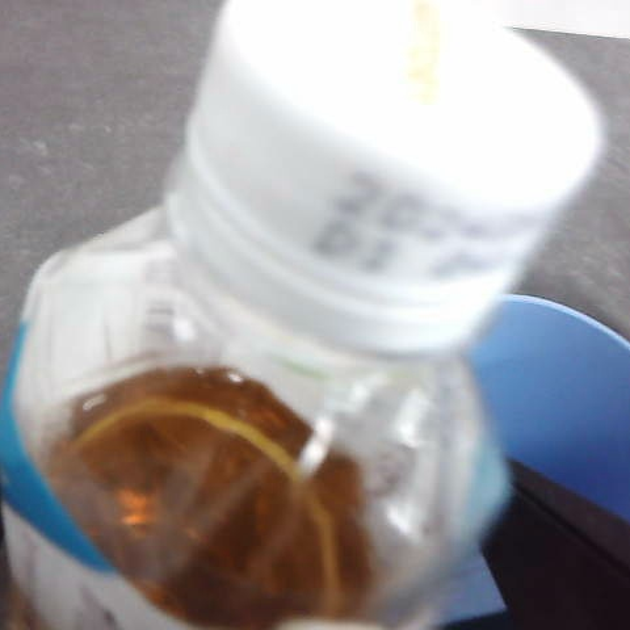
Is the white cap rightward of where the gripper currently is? yes
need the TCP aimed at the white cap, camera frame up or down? up
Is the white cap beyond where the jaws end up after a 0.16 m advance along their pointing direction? yes
